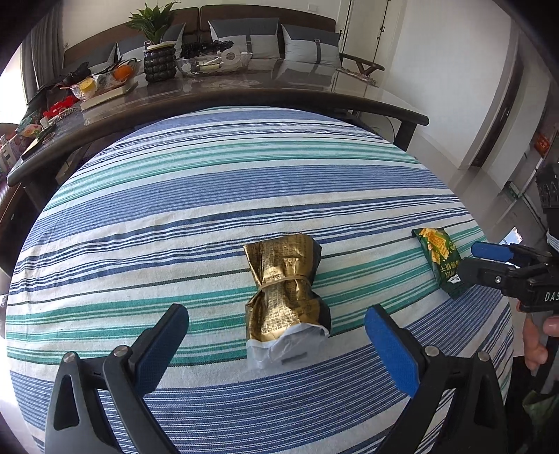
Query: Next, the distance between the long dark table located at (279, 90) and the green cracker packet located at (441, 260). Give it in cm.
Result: I'd say 41.8 centimeters.
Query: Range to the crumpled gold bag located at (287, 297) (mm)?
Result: Somewhere near 116 millimeters.
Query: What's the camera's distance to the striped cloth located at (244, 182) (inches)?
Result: That's 8.4 inches.
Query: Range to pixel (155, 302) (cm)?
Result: The depth is 12.8 centimeters.
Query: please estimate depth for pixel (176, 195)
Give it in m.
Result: It's 0.192 meters away.
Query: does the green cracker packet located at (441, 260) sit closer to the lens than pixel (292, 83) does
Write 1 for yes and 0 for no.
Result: 1
